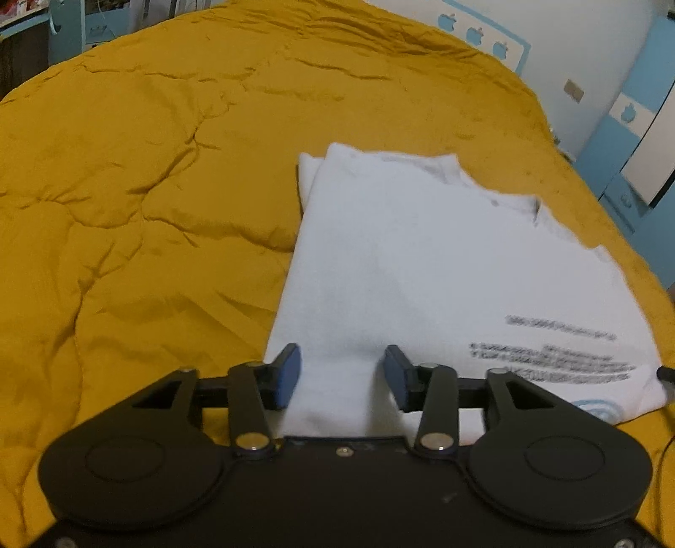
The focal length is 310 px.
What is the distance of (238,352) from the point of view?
14.8 cm

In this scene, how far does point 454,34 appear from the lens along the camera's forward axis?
117.8cm

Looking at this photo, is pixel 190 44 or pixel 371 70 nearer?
pixel 190 44

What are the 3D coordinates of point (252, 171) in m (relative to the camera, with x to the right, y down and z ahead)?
(-0.079, -0.090, 0.252)

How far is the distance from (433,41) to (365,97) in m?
0.895

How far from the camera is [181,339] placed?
141mm

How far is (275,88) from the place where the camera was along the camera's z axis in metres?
0.413

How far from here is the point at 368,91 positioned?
545 mm

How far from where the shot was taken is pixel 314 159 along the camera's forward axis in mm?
279

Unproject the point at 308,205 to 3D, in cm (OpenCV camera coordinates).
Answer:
(-2.7, -5.1, 22.4)

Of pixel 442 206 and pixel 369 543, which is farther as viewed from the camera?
pixel 442 206

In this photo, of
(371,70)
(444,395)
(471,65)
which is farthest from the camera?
(471,65)

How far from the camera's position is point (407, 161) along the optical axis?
1.118 feet

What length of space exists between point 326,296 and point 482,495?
141mm

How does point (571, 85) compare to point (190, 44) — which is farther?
point (571, 85)

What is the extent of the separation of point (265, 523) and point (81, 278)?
0.174 metres

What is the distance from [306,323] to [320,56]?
0.811 m

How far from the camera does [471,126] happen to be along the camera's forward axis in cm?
62.2

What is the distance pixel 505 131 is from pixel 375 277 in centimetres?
82.2

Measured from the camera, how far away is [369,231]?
21.4 cm

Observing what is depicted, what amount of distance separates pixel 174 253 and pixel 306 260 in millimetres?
85

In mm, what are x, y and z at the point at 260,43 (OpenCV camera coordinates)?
(-218, -603, 631)

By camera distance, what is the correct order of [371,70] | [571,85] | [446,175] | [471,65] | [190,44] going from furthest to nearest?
[571,85], [471,65], [371,70], [190,44], [446,175]
